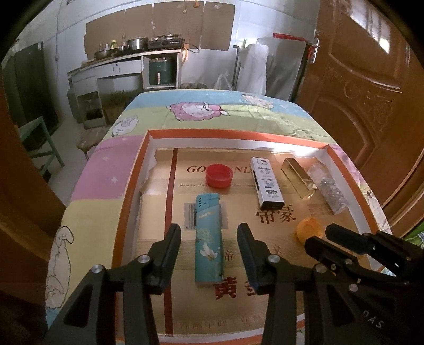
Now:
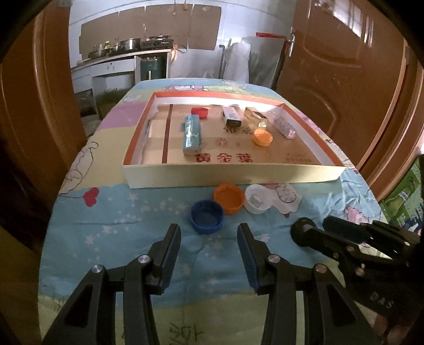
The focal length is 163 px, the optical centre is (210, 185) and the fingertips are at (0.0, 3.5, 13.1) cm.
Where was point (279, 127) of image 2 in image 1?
[328, 197]
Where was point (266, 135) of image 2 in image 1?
[315, 226]
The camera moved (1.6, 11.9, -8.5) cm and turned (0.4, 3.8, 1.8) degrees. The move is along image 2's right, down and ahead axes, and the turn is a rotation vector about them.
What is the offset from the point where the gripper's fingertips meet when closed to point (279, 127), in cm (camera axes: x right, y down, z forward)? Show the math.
In image 1: (328, 197)
Lens distortion: too large to triangulate
Depth ≈ 27.2 cm
Right of the camera ≈ 13.1 cm
Down from the camera ≈ -10.8 cm
From the fingertips = (right, down, depth) - fingertips = (13.1, -10.8, 27.2) - (0.0, 3.5, 13.1) = (13.1, -14.3, 14.1) cm
Would closing now pinch that exact spot? no
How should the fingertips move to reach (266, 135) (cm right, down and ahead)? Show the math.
In image 1: (315, 226)
Lens distortion: too large to triangulate
Depth ≈ 23.2 cm
Right of the camera ≈ 8.7 cm
Down from the camera ≈ -7.7 cm
From the fingertips = (right, down, depth) - fingertips = (8.7, -7.7, 23.2) - (0.0, 3.5, 13.1) = (8.7, -11.2, 10.1) cm
Would closing now pinch that exact spot? no
